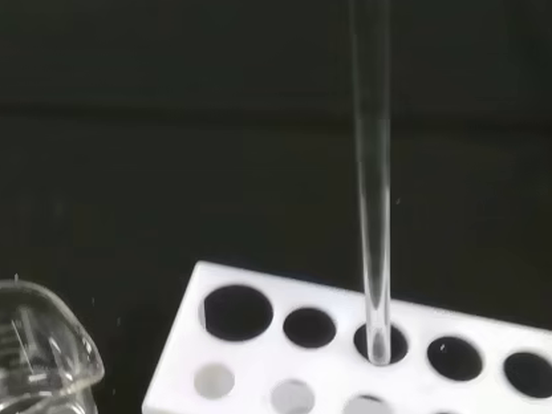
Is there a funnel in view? Nope.
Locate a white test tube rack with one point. column 402, row 409
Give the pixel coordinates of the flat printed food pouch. Not visible.
